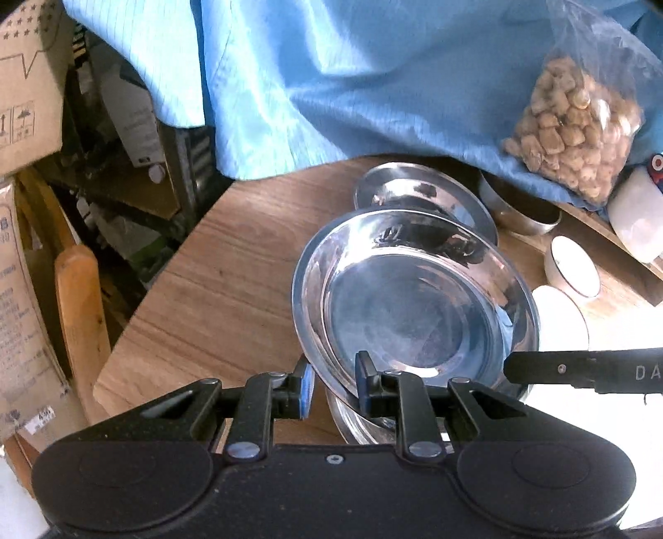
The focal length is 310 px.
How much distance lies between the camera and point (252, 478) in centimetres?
5.0

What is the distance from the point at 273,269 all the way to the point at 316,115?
0.196 metres

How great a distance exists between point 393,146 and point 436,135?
0.174ft

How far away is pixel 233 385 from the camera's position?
0.209 meters

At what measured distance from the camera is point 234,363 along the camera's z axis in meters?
0.217

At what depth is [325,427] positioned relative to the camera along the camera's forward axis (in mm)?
200

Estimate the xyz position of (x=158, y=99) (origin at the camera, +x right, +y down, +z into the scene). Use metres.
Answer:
(-0.114, -0.119, 0.149)

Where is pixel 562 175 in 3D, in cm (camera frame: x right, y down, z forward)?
(27.1, -12.9, 27.9)

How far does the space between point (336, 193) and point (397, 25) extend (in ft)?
0.677

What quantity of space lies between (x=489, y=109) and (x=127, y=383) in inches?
18.66

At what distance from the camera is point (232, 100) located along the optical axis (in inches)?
8.79

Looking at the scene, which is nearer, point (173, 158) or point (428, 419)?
point (428, 419)

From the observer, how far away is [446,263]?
0.691 feet

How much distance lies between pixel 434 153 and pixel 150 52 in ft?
0.983

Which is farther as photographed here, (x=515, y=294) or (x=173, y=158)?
(x=173, y=158)

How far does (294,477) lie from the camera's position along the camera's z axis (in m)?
0.051

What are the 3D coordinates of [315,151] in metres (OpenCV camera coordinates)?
(-0.023, -0.156, 0.344)

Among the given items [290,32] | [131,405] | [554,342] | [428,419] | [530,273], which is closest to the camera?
[428,419]

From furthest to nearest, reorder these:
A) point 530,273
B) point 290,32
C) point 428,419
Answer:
point 530,273 > point 290,32 > point 428,419

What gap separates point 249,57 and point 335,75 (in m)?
0.112

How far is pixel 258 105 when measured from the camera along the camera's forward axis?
0.864ft

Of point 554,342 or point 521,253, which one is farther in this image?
point 521,253

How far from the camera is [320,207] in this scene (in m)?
0.313
